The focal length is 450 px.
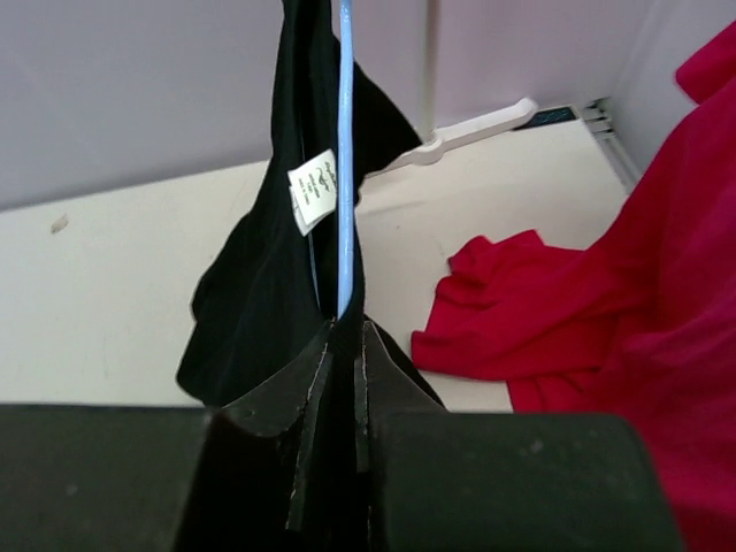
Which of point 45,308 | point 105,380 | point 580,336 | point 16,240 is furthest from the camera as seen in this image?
point 16,240

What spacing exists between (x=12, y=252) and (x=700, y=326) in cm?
84.8

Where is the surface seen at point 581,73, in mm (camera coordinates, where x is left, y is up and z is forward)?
(-329, 324, 689)

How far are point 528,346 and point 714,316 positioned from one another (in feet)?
0.732

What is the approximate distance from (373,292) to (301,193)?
39.2cm

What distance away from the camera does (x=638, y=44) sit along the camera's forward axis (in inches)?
25.73

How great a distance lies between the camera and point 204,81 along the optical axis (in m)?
0.603

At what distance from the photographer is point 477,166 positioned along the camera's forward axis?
2.215 feet

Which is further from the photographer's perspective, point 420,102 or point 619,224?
point 420,102

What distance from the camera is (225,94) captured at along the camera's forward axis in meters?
0.625

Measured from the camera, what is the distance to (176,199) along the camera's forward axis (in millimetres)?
693

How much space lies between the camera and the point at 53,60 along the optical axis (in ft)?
1.788

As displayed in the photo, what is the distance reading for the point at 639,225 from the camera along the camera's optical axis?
0.478m

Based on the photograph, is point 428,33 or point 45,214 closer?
point 428,33

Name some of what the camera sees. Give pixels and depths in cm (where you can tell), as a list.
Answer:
- white neck label (311,193): 19.2 cm
- hanger (345,151)

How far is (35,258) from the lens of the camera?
0.659m

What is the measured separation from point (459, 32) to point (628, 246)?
355mm

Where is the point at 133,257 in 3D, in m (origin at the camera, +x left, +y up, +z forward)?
(0.337, 0.037, 0.645)
